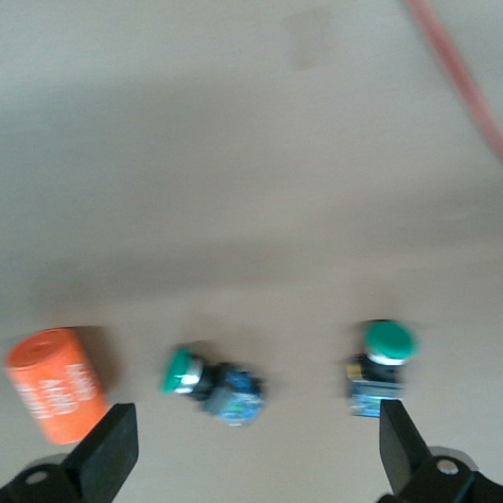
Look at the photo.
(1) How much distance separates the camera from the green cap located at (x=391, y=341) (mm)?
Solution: 310 mm
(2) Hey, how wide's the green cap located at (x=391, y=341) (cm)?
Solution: 3.7 cm
